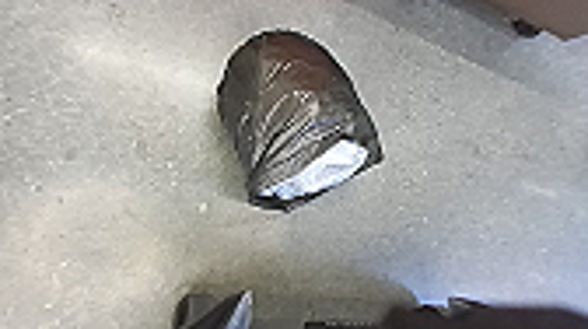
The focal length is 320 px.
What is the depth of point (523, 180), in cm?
107.2
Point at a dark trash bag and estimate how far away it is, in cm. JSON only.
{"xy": [295, 120], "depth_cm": 52.4}
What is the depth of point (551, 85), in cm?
116.6
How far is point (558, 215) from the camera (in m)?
1.127
